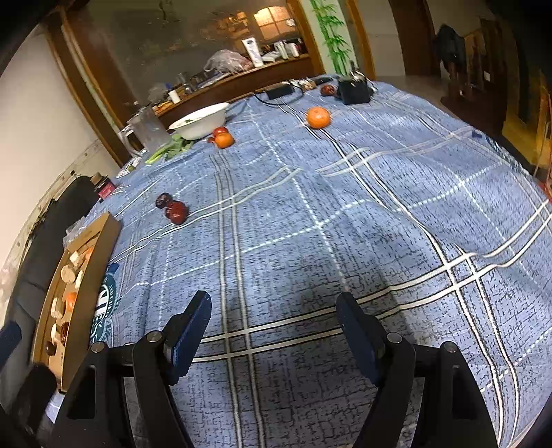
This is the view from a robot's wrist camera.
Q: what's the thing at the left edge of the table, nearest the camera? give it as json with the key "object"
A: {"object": "cardboard box with small items in it"}
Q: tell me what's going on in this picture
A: a robot gripper's dark fingers reach over a long table with a blue and white patterned cloth, with small round fruit-like items, a bowl and a box of things scattered around its edges.
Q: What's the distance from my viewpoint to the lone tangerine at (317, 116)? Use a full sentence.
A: The lone tangerine at (317, 116) sits 26.8 cm from the camera.
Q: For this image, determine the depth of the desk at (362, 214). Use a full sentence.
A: From the lens, the desk at (362, 214) is about 14.3 cm away.
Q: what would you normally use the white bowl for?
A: it's normally used for holding or serving food.
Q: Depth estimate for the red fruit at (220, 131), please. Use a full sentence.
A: The camera sees the red fruit at (220, 131) at a depth of 36.8 cm.
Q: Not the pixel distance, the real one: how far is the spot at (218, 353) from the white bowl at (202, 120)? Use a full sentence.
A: Going straight from the spot at (218, 353) to the white bowl at (202, 120) covers 43.6 cm.
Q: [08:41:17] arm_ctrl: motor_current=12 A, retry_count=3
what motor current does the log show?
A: the log shows a motor current of 12 A.
